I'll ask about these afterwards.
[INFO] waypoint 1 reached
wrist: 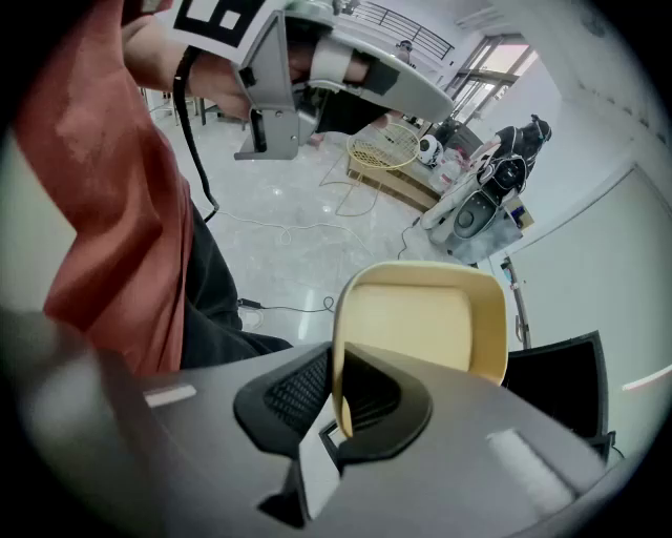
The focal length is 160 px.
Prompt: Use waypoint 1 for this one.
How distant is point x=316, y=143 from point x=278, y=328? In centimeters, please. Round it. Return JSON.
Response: {"value_cm": 206}

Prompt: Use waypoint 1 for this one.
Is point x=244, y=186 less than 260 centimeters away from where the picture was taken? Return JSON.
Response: {"value": true}

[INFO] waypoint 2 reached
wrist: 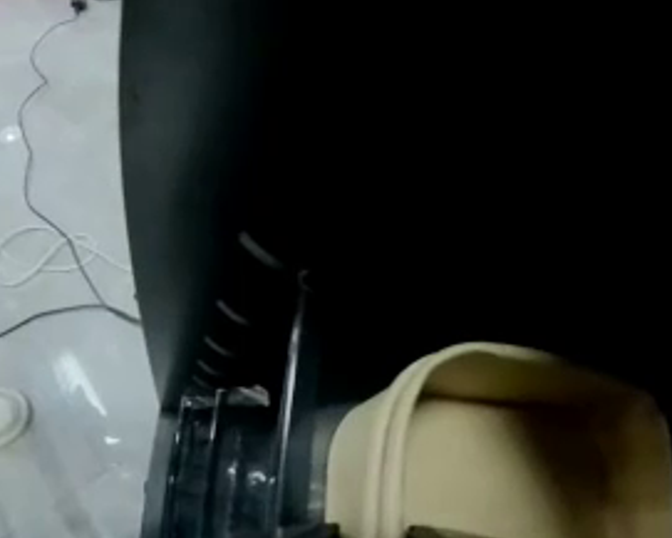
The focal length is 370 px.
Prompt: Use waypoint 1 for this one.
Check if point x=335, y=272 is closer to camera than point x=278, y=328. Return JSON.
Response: {"value": false}

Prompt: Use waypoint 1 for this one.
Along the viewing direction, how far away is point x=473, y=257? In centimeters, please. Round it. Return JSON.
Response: {"value_cm": 159}

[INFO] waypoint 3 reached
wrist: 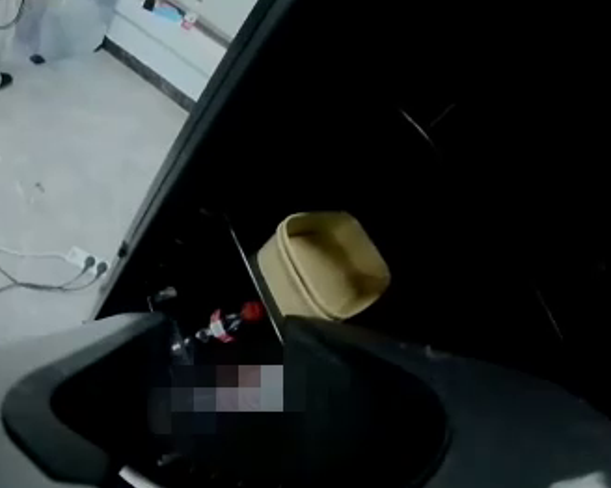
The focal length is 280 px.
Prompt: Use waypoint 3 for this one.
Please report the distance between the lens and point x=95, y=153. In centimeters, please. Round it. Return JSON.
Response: {"value_cm": 87}

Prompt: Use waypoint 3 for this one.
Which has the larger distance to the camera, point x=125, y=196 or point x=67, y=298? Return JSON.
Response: {"value": "point x=125, y=196"}

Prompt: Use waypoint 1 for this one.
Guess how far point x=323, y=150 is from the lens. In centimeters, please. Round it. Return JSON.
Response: {"value_cm": 165}

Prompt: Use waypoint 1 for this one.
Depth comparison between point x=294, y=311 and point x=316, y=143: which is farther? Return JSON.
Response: {"value": "point x=316, y=143"}

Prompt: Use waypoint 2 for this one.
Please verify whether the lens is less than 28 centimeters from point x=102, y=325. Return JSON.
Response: {"value": false}

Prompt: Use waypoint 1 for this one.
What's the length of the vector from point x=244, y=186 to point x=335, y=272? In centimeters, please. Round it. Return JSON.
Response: {"value_cm": 100}

